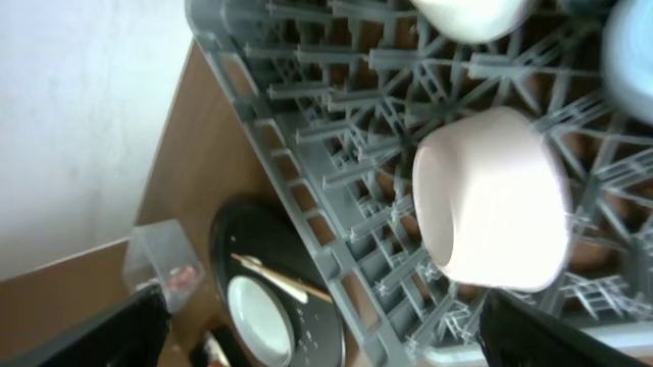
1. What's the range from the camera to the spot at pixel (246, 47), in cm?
40.8
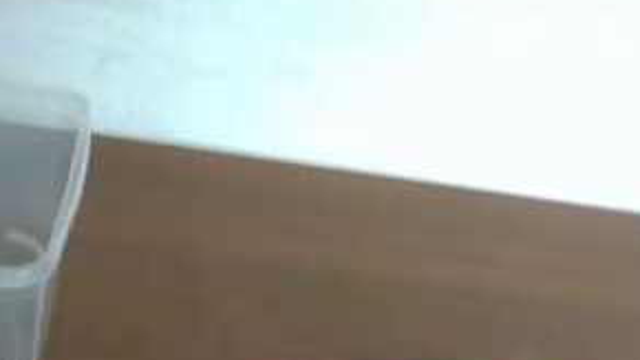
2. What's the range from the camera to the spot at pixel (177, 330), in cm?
40.9
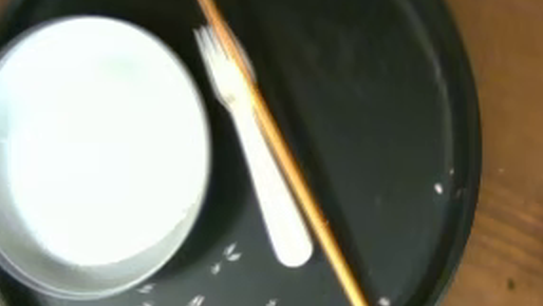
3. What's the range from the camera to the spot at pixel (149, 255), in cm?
40.9
